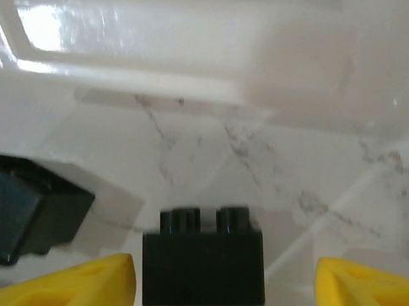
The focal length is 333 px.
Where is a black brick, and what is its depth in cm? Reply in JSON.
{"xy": [202, 267], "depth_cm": 8.4}
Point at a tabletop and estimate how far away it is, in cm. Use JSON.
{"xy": [291, 159], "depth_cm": 11.8}
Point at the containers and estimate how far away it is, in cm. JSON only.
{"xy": [173, 16], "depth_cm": 8.2}
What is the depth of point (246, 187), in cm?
11.8
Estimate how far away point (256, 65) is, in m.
0.088
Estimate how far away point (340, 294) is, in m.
0.075
